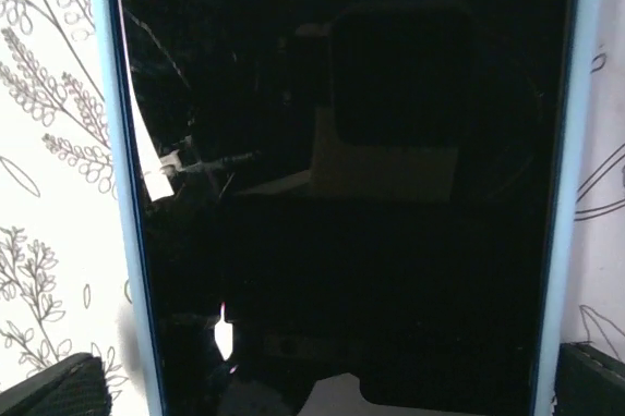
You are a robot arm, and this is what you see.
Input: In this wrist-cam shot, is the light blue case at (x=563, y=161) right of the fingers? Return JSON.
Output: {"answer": true}
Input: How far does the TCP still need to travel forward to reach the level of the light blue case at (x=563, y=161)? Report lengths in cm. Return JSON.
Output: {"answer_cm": 0.5}
